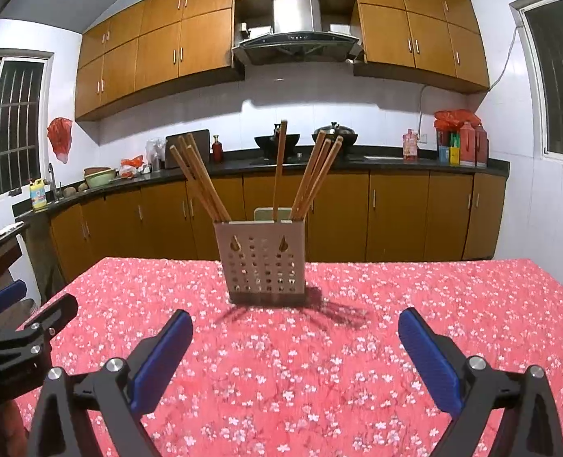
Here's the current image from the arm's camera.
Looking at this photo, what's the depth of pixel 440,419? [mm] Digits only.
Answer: 157
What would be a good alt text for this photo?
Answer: A perforated holder with wooden sticks stands on a pink floral tablecloth in a kitchen, with gripper parts visible at the edges.
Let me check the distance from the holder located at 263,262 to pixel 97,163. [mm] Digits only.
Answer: 2635
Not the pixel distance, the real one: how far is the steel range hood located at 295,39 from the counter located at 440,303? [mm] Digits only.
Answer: 1669
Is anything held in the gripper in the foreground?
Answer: No, the gripper's fingers are open with nothing between them.
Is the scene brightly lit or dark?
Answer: The scene is brightly lit, with the white walls and tabletop clearly visible.
